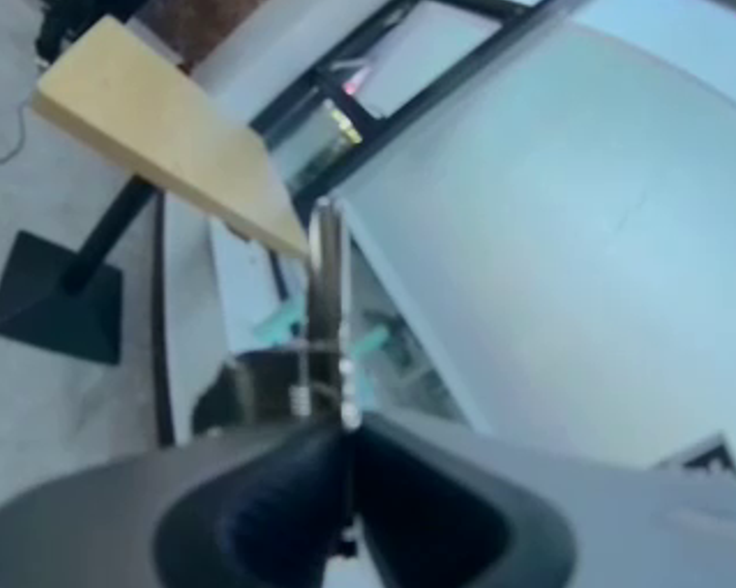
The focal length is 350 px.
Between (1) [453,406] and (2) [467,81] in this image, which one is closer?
(1) [453,406]

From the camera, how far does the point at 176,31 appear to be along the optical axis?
2.059 meters

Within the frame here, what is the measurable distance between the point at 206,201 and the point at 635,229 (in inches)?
42.03

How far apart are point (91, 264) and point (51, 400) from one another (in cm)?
39.9

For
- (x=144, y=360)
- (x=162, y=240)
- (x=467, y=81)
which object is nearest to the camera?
(x=144, y=360)

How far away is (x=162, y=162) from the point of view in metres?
0.487

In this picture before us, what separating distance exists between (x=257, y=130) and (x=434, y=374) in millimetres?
1813

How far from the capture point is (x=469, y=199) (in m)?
1.143

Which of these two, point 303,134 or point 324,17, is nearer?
point 324,17

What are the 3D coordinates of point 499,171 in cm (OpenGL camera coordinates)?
(45.7, 40.9, -110.8)

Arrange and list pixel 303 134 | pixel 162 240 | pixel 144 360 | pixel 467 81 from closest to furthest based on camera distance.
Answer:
1. pixel 144 360
2. pixel 467 81
3. pixel 162 240
4. pixel 303 134

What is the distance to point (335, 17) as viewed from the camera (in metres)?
1.606

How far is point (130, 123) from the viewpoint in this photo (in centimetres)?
46.3

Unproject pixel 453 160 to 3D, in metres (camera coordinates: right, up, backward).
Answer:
(0.326, 0.495, -1.224)

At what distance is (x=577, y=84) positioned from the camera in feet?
3.366

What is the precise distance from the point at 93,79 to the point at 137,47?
38.7 centimetres

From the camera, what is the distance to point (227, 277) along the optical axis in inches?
44.30

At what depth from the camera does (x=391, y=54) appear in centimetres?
171.5

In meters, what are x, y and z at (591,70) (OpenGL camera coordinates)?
(0.854, 0.798, -1.009)

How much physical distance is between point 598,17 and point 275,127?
1.870 metres

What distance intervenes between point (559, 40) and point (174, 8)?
2.735 meters

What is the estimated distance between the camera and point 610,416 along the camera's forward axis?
0.759 m

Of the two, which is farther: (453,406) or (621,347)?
(453,406)
